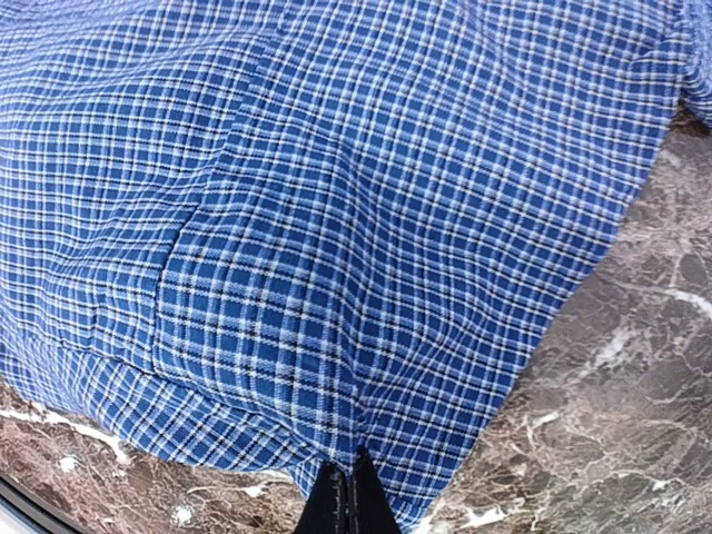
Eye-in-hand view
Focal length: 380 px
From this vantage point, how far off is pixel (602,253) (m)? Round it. 0.12 m
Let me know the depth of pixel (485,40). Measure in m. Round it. 0.11 m
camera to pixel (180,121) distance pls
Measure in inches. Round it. 5 in
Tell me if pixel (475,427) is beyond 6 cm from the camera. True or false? true
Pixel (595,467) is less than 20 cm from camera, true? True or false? true
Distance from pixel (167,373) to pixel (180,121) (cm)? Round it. 9 cm
